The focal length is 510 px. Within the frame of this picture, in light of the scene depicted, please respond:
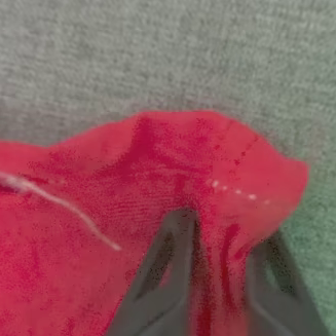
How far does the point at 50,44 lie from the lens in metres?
0.103

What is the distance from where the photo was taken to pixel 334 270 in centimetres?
9.6

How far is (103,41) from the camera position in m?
0.102

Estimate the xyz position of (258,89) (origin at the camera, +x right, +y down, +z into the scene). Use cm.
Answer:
(1.8, -1.5, 9.7)

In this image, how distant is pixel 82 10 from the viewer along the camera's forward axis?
0.336ft

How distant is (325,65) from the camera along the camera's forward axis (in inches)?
3.77

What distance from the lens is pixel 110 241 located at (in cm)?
9.8

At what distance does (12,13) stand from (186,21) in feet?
0.117

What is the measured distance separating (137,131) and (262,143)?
0.92 inches

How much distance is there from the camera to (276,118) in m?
0.097

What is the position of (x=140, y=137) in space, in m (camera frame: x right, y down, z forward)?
(-0.005, -0.006, 0.093)

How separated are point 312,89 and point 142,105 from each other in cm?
3.4

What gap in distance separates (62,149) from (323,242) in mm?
53

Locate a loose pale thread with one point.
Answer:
(35,189)

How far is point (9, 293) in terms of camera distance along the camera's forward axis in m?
0.102
